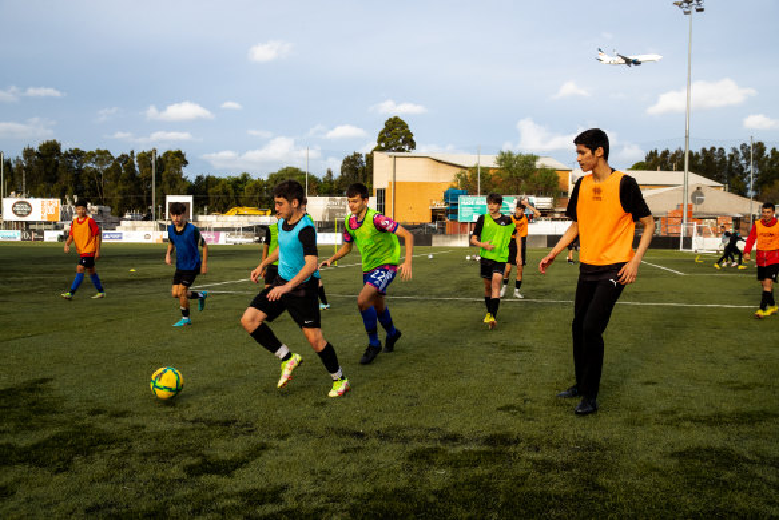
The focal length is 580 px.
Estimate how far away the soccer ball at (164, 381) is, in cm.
484.8
